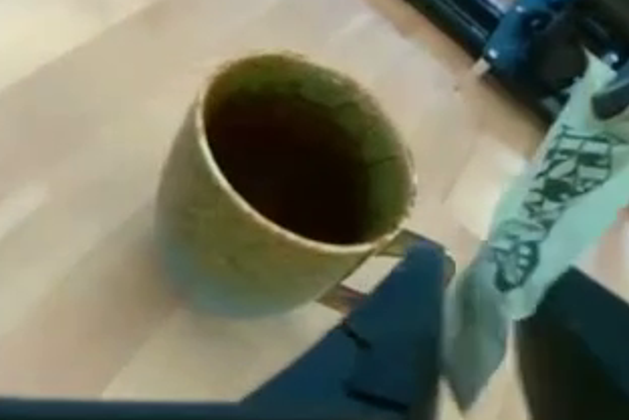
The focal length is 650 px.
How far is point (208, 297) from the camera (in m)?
0.292
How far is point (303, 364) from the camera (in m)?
0.065
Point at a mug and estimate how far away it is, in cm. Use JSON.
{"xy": [285, 188], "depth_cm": 34.3}
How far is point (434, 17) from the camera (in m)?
0.600
